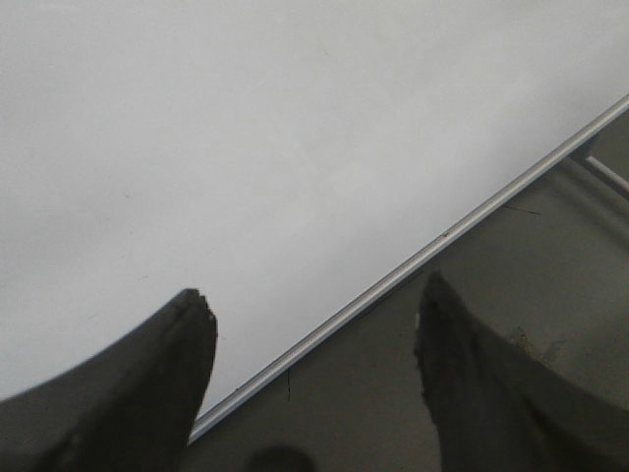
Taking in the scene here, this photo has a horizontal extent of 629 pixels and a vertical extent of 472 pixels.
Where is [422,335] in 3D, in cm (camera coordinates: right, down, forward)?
(2.5, 2.9, 11.5)

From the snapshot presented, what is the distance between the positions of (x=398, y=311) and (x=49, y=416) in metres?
1.153

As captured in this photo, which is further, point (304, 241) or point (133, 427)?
point (304, 241)

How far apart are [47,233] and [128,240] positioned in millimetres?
53

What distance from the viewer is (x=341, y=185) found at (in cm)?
43.5

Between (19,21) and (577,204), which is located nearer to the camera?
(19,21)

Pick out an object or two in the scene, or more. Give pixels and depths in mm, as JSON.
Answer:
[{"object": "whiteboard", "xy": [247, 129], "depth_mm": 378}]

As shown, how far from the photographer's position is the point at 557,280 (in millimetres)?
1156

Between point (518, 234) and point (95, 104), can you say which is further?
point (518, 234)

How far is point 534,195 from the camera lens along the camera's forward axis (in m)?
1.272

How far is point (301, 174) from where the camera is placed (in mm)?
414

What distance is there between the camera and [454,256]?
1.215m

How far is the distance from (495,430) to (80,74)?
0.323m

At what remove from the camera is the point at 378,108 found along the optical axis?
16.70 inches

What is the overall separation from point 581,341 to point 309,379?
61.7cm

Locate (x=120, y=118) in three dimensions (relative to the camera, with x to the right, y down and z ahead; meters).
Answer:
(-0.135, -0.066, 0.335)

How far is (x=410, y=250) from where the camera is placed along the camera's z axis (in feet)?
1.632

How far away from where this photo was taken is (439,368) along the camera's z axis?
0.104 metres
